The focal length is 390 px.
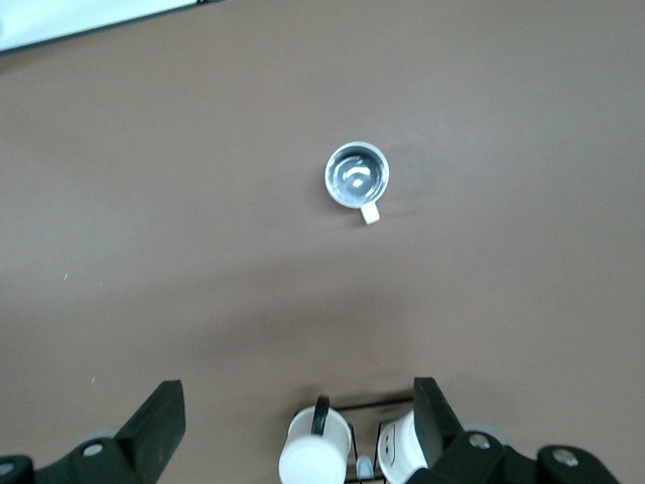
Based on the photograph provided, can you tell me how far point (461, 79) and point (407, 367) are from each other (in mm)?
453

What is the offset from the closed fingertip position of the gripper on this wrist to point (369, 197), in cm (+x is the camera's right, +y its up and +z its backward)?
(7.3, 12.5, -38.9)

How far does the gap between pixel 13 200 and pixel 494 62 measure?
80.3 cm

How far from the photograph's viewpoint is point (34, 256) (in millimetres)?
661

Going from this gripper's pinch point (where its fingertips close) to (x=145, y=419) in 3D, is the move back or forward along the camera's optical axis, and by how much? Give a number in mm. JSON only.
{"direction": "back", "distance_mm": 44}

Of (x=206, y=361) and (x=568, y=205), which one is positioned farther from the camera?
(x=206, y=361)

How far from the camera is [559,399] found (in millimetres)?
614

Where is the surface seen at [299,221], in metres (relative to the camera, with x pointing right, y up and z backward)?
(-0.040, 0.035, -0.618)

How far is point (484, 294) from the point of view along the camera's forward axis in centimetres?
60.7

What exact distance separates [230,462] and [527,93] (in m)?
0.766

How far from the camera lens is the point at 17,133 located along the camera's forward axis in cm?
64.0

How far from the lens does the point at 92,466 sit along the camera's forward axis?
3.81 inches

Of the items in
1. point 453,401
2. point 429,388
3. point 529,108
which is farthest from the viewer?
point 453,401

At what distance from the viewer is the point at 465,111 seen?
0.580m

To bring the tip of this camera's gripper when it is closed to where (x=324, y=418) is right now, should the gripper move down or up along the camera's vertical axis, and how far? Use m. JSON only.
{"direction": "down", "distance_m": 0.177}

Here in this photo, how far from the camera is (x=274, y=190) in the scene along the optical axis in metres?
0.616

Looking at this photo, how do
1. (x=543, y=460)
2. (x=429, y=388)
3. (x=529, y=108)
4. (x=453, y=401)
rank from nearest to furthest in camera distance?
(x=543, y=460)
(x=429, y=388)
(x=529, y=108)
(x=453, y=401)

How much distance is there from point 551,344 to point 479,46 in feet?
1.530

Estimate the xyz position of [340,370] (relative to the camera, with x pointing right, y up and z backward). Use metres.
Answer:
(0.025, -0.208, -0.639)

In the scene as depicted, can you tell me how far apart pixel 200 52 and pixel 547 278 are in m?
0.641

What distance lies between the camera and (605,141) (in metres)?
0.568

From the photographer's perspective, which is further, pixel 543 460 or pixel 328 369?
pixel 328 369

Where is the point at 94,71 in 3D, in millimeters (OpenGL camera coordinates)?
(-370, 276, -619)

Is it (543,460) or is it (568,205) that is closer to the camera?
(543,460)

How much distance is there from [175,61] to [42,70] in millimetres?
224

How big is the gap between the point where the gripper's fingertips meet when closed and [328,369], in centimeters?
49.9

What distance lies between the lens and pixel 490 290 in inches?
23.83
